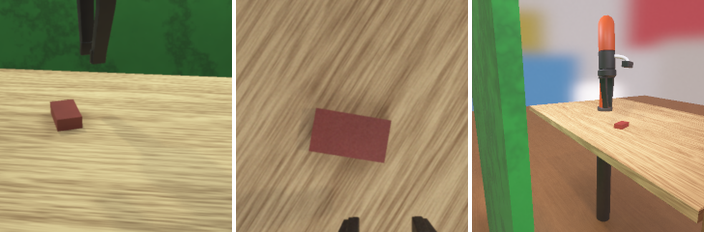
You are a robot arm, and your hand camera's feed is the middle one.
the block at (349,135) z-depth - 22.5 cm
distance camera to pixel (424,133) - 24.2 cm
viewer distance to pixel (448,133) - 24.1 cm
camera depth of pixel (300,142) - 24.5 cm
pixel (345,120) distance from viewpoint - 22.5 cm
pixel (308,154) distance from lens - 24.5 cm
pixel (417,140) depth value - 24.2 cm
